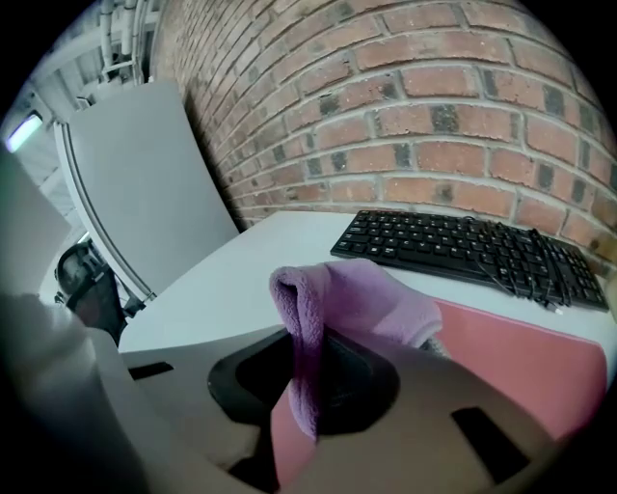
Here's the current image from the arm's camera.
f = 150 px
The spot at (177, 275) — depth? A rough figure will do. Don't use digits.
four hundred ninety-five millimetres
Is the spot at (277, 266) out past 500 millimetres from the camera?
no
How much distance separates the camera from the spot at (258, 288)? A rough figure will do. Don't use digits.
one hundred ninety-nine millimetres
